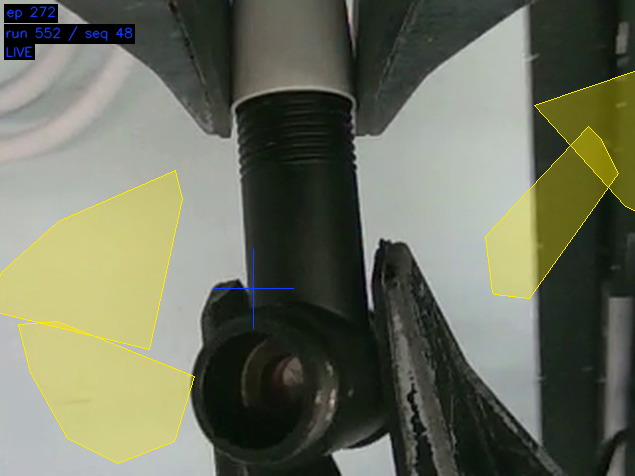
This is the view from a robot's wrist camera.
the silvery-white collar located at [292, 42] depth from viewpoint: 124 mm.
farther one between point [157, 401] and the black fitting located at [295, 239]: Point [157, 401].
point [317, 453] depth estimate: 112 mm.
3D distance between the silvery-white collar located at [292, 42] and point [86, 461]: 520 mm.
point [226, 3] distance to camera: 123 mm.
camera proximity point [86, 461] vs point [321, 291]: Point [321, 291].
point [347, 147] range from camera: 127 mm.
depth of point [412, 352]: 124 mm.
